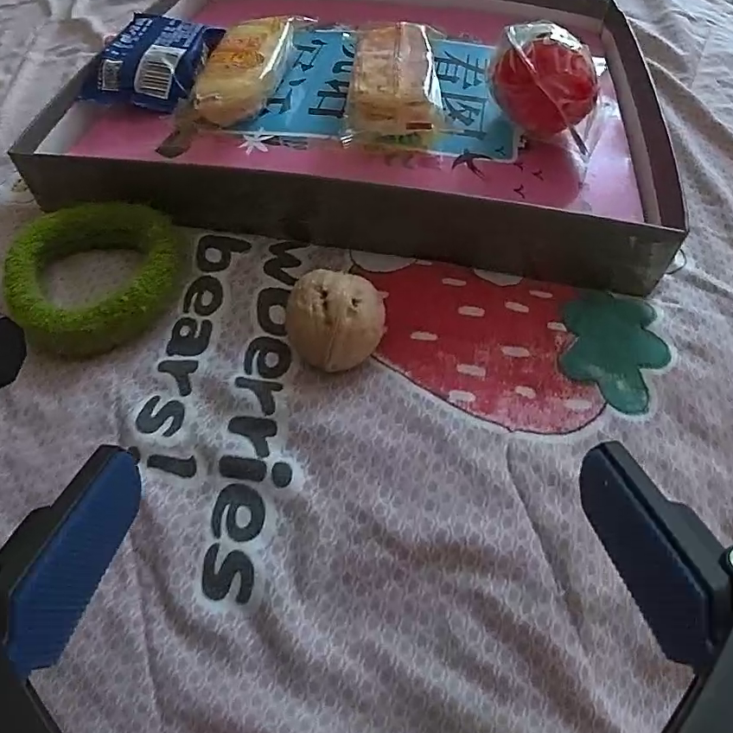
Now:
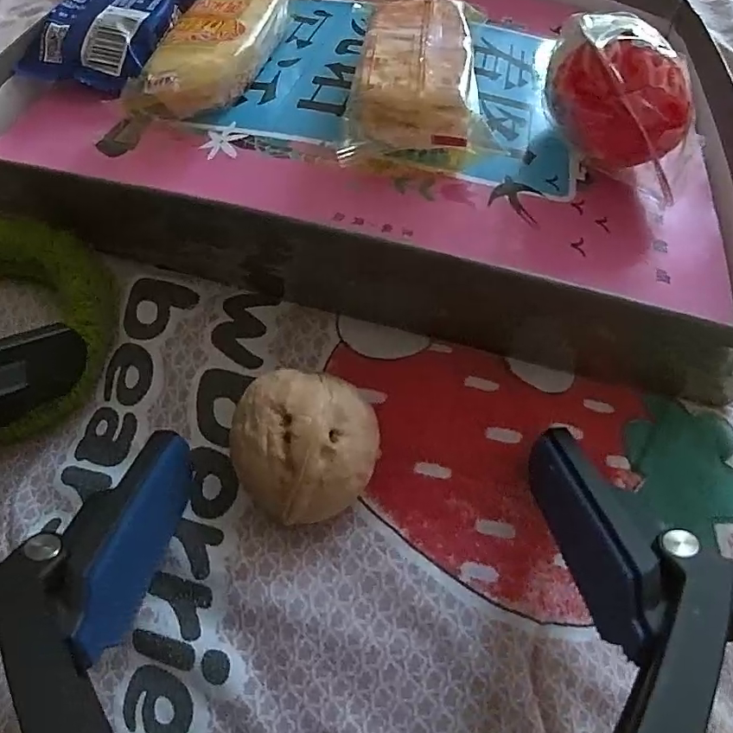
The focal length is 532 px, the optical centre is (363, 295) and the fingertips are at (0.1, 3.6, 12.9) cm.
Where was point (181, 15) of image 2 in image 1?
[211, 50]
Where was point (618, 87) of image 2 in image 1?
[533, 75]
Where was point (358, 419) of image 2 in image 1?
[370, 293]
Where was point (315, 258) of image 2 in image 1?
[333, 204]
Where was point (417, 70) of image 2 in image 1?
[393, 79]
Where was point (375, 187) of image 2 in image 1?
[370, 163]
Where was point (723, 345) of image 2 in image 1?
[628, 238]
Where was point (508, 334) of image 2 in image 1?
[473, 250]
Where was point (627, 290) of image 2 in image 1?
[554, 207]
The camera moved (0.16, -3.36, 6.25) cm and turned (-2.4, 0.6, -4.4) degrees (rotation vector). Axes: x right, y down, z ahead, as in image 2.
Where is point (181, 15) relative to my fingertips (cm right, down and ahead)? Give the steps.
In image 1: (211, 50)
Lens distortion: too large to triangulate
Depth ≈ 18.6 cm
Right of the camera ≈ -7.4 cm
Down from the camera ≈ -11.5 cm
From the fingertips = (right, down, depth) - fingertips = (-7.4, -11.5, 18.6) - (0.1, 3.6, 12.9) = (-7.5, -15.1, 5.7) cm
Between the fingers? no
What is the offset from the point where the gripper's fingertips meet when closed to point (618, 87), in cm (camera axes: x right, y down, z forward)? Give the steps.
In image 1: (533, 75)
Lens distortion: too large to triangulate
Depth ≈ 13.2 cm
Right of the camera ≈ 7.3 cm
Down from the camera ≈ -6.0 cm
From the fingertips = (right, down, depth) - fingertips = (7.3, -6.0, 13.2) - (0.1, 3.6, 12.9) = (7.2, -9.6, 0.3) cm
Between the fingers? no
